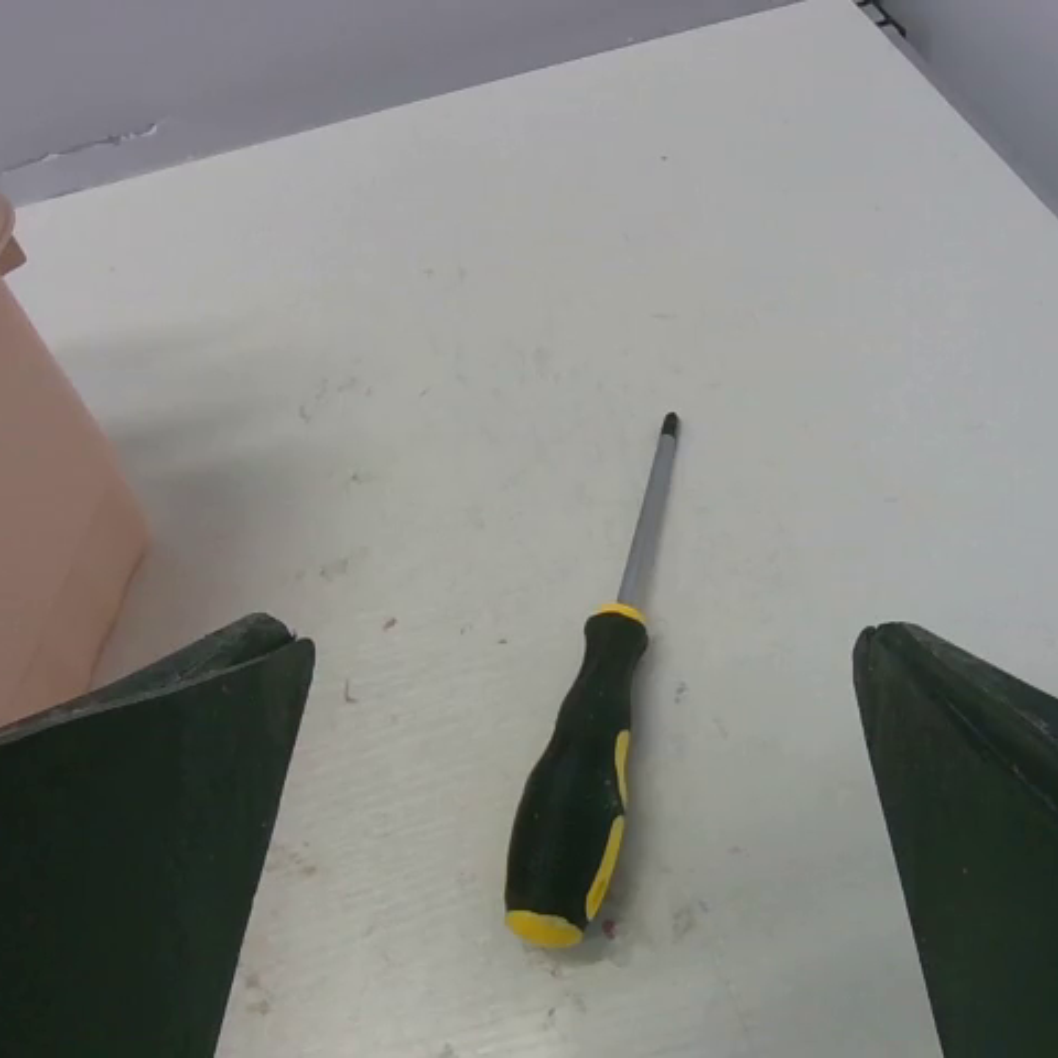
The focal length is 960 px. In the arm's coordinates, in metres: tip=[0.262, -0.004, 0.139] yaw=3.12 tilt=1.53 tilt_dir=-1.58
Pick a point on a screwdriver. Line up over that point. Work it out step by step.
Screwdriver: at (571, 805)
Spot straight below the gripper: (661, 909)
Gap right in the picture ≈ -0.020 m
Gap up in the picture ≈ 0.022 m
Picture right, in the arm's axes = (cos(yaw), sin(yaw)) = (cos(3.12), sin(3.12)) = (-1.000, 0.022)
Picture up, in the arm's axes = (-sin(yaw), cos(yaw)) = (-0.022, -1.000)
Move = gap right × picture right + gap up × picture up = -0.020 × (-1.000, 0.022) + 0.022 × (-0.022, -1.000) = (0.020, -0.022) m
New position = tip + move = (0.262, -0.004) + (0.020, -0.022) = (0.282, -0.026) m
Length of the move = √(0.020² + (-0.022)²) = 0.030 m
Lined up already (within 0.02 m)? 0.030 ≥ 0.02, so no
